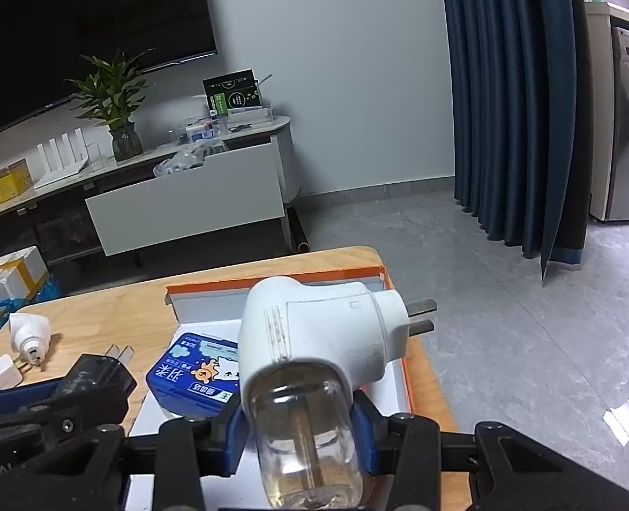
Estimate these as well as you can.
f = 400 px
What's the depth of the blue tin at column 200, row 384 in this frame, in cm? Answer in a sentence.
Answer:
From where the picture was taken, the blue tin at column 200, row 384 is about 26.0 centimetres away.
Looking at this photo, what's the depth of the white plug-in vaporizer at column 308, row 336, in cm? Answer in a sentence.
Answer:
Along the camera's viewing axis, the white plug-in vaporizer at column 308, row 336 is 10.2 centimetres out.
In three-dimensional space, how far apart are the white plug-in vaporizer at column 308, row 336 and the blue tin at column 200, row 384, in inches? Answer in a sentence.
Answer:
The white plug-in vaporizer at column 308, row 336 and the blue tin at column 200, row 384 are 7.4 inches apart.
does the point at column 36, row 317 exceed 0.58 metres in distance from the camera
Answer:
No.
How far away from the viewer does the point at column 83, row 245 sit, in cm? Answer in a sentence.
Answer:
The estimated depth of the point at column 83, row 245 from the camera is 132.2 centimetres.
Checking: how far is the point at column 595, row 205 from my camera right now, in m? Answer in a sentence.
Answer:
In this image, the depth of the point at column 595, row 205 is roughly 1.382 metres.
